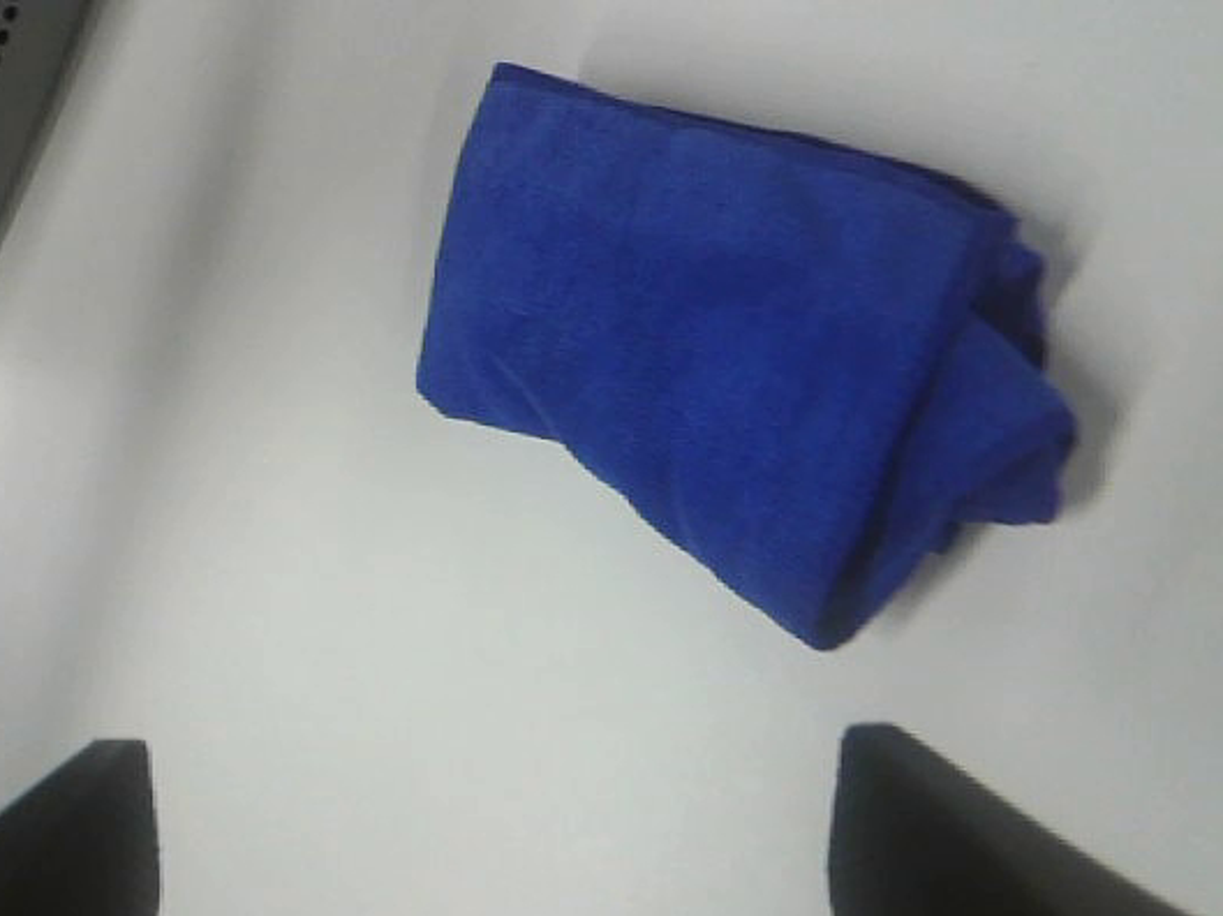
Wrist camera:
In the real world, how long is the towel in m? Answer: 0.173 m
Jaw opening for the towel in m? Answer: 0.111 m
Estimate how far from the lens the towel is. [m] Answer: 0.291 m
